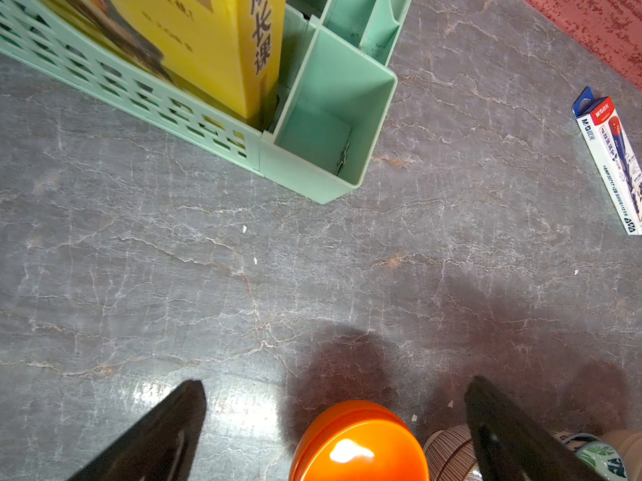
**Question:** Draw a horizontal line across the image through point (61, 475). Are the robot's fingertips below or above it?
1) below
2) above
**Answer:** 2

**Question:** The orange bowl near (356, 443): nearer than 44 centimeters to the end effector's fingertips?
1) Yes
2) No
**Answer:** 1

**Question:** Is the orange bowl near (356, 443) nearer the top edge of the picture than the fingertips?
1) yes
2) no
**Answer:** 2

